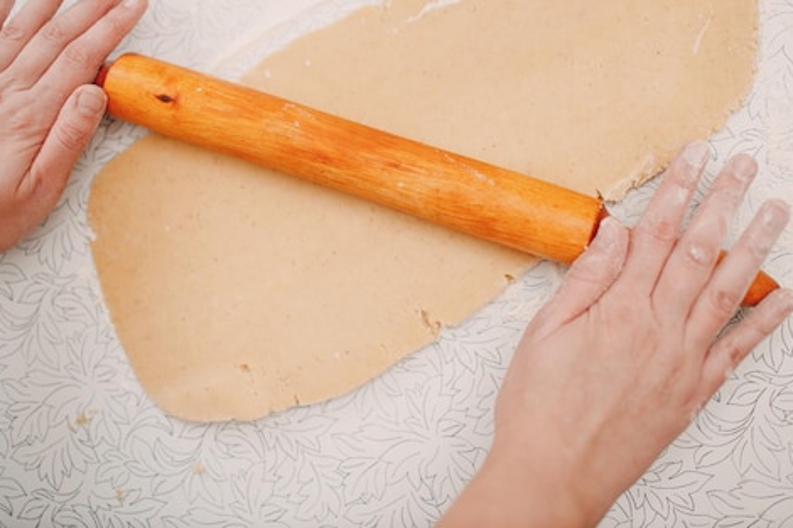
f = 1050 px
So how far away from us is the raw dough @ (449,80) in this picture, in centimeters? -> 56.5 cm
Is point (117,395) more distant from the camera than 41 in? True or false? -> false
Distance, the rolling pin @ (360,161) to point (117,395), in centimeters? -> 19.6 cm
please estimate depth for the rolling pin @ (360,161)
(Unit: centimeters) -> 53.6 cm
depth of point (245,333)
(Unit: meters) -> 0.566 m
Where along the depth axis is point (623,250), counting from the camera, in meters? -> 0.519 m
